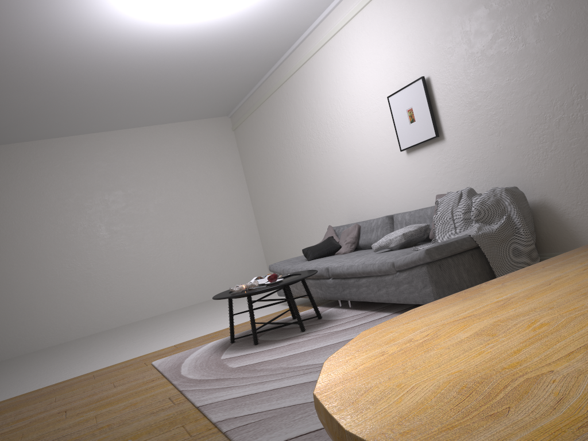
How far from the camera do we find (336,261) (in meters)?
4.95

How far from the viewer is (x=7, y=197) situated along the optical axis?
25.7ft

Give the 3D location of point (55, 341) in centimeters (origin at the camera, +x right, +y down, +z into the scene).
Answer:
(-402, 188, 790)

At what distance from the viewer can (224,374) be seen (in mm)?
3387

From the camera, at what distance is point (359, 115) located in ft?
19.0

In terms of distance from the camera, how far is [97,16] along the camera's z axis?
187 inches

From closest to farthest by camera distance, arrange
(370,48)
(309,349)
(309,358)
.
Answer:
(309,358), (309,349), (370,48)

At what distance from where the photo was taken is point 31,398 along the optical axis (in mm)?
4245

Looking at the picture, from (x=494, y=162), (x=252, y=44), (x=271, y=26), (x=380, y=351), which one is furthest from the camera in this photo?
(x=252, y=44)

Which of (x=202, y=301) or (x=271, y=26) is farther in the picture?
(x=202, y=301)

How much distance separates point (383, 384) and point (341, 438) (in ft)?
0.16

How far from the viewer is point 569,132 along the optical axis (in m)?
3.57

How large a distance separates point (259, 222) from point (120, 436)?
22.3 ft

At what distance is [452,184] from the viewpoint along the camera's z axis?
4.71 m

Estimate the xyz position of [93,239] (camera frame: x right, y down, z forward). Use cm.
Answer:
(-360, 30, 830)

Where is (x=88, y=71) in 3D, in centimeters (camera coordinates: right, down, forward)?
(-263, -174, 593)

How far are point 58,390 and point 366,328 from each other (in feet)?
8.80

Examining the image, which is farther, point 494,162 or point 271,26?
point 271,26

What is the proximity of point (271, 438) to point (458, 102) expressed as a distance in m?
3.34

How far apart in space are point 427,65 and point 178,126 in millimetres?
5644

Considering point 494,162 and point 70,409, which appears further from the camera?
point 494,162

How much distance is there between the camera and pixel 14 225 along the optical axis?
25.7 feet

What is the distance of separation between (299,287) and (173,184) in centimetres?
443
